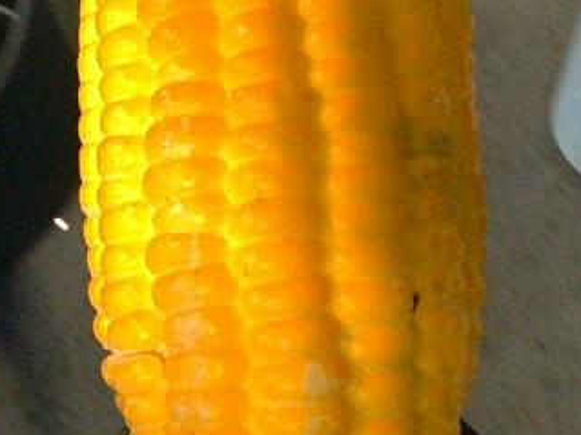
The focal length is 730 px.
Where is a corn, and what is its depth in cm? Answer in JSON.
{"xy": [283, 181], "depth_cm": 6.8}
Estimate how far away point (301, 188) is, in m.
0.069
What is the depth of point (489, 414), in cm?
23.5
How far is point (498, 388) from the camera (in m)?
0.239
